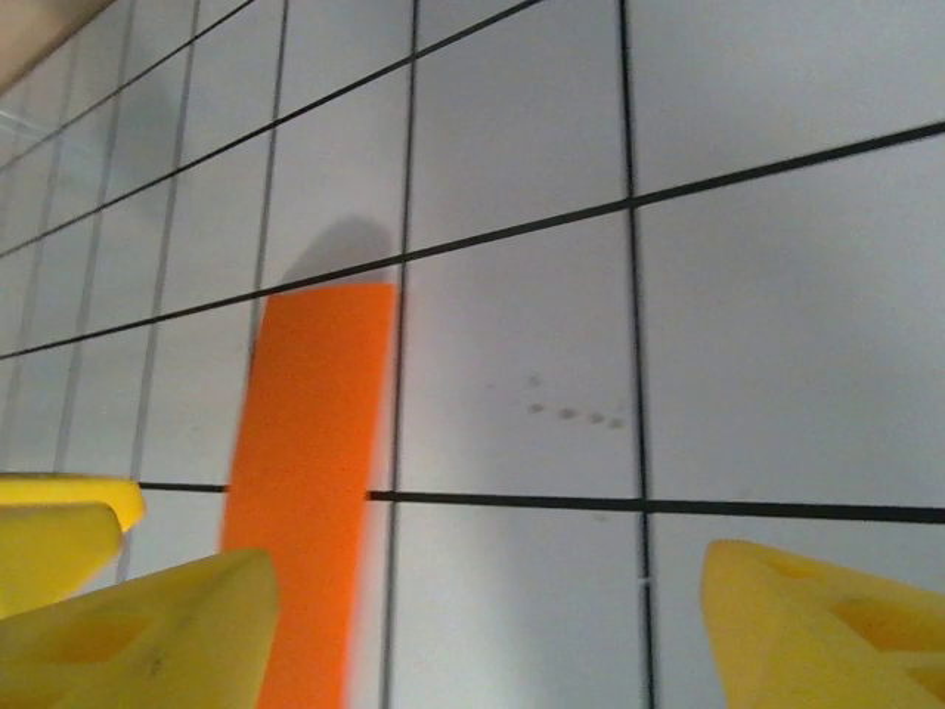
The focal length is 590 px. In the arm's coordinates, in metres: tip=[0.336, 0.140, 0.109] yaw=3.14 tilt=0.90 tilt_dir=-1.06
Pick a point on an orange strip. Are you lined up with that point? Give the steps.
Orange strip: pixel (303, 458)
Spot straight below the gripper: (659, 553)
Error right in the picture ~ -0.155 m
Error up in the picture ~ 0.041 m
Picture right, in the arm's axes = (cos(yaw), sin(yaw)) = (cos(3.14), sin(3.14)) = (-1.000, 0.002)
Picture up, in the arm's axes = (-sin(yaw), cos(yaw)) = (-0.002, -1.000)
Move = error right * picture right + error up * picture up = -0.155 * (-1.000, 0.002) + 0.041 * (-0.002, -1.000) = (0.155, -0.041) m
Goal = tip + move = (0.336, 0.140) + (0.155, -0.041) = (0.491, 0.099) m
Distance to move = sqrt(0.155**2 + (-0.041)**2) = 0.160 m
Lined up (within 0.02 m)? 0.160 >= 0.02, so no
